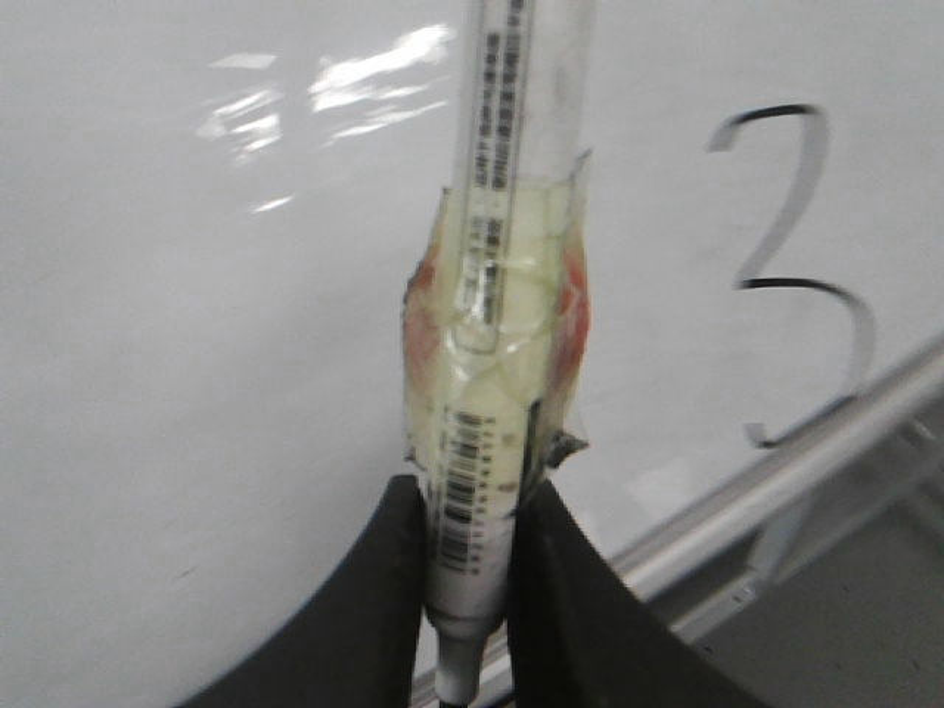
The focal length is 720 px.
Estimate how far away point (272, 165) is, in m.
0.17
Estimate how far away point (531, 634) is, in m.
0.09
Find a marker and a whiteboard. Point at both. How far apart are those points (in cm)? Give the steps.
Marker: at (496, 310), depth ≈ 8.9 cm
Whiteboard: at (224, 173), depth ≈ 17.0 cm
Gap in the image plane ≈ 6.9 cm
Depth gap = 17.0 − 8.9 = 8.1 cm
Straight-line distance = √(gap in the image plane² + depth gap²) = √(6.9² + 8.1²) = 10.6 cm
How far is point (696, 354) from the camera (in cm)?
22.7
